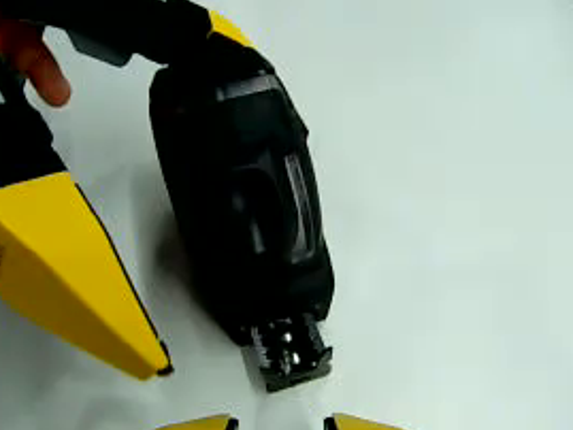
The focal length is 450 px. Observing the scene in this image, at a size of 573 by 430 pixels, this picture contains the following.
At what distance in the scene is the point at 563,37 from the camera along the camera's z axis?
302 millimetres

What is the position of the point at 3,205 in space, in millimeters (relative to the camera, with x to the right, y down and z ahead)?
(-54, -1, 75)

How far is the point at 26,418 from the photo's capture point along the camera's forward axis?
6.00 inches

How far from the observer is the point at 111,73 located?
308mm

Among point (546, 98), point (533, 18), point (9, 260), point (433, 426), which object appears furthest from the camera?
point (533, 18)

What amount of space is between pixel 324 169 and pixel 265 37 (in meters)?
0.144

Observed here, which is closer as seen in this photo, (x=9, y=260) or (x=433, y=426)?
(x=9, y=260)

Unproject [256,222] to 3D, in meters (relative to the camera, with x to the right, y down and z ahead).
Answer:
(-0.010, 0.003, 0.148)

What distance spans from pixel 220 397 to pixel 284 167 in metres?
0.088

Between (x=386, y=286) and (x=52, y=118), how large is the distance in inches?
9.73

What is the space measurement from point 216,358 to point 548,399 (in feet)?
0.434

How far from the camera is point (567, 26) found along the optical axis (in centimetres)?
31.4

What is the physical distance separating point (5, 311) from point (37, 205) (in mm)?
145

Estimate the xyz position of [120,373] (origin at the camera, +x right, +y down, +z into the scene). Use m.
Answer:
(-0.066, 0.065, 0.166)

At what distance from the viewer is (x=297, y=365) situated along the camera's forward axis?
153mm

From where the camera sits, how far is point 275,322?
0.161m

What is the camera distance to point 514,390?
0.149m

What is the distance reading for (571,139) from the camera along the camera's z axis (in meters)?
0.228

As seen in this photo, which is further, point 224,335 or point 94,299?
point 224,335

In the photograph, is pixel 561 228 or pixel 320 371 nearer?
pixel 320 371

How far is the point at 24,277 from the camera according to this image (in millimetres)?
80

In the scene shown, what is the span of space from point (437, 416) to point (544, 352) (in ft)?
0.174

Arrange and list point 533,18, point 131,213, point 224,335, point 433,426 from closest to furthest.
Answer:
point 433,426
point 224,335
point 131,213
point 533,18
